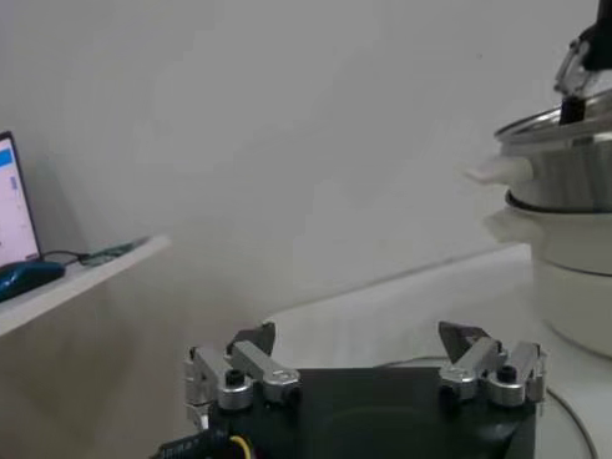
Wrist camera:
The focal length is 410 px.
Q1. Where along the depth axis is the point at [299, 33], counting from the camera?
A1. 685 mm

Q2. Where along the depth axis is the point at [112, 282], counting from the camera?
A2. 843 mm

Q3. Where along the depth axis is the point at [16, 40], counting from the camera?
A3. 766 mm

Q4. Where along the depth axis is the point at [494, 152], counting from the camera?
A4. 674 mm

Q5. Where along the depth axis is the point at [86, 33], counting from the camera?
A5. 743 mm

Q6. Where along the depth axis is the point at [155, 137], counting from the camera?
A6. 763 mm

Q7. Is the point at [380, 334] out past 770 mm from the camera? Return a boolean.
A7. false

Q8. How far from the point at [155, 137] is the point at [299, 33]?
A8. 316 mm

